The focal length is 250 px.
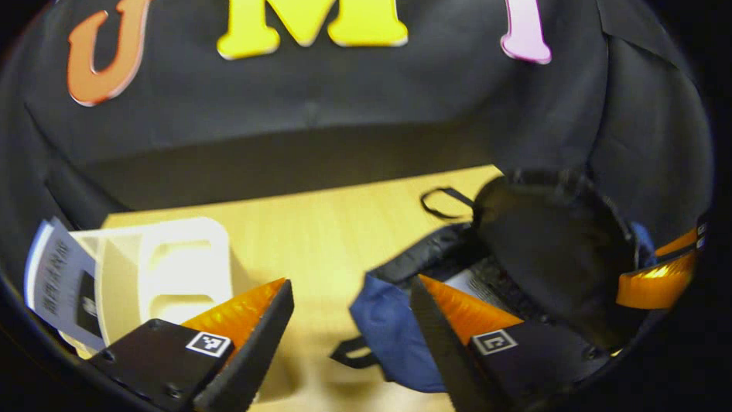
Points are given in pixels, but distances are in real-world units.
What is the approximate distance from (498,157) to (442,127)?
23.5cm

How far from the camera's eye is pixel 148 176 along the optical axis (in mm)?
395

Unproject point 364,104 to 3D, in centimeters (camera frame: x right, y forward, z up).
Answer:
(-0.1, 42.5, 21.2)

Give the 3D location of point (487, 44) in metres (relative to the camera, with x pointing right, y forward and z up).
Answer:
(0.239, 0.332, 0.338)

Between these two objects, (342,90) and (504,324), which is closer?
(504,324)

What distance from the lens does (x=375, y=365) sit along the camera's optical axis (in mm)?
260

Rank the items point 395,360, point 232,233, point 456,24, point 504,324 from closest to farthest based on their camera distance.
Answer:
point 504,324, point 395,360, point 456,24, point 232,233

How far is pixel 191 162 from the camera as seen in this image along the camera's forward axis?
1.335 ft

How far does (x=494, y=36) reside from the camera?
0.319 meters

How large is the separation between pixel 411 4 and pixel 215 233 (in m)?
0.483

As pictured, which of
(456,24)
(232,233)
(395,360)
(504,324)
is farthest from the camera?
(232,233)

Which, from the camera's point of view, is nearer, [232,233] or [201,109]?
[201,109]

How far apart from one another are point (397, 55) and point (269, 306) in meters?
0.447

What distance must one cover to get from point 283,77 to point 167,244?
13.34 inches

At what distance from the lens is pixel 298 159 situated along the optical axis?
47.8cm

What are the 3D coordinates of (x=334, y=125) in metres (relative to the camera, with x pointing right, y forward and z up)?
(-0.058, 0.436, 0.170)

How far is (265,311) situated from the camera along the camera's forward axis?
0.347 ft

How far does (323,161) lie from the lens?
0.496 metres

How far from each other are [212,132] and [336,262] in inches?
13.73

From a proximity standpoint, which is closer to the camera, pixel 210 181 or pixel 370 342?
pixel 370 342

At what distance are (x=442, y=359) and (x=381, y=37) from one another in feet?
1.529

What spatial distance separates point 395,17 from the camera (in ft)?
0.985

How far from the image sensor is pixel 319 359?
268 millimetres
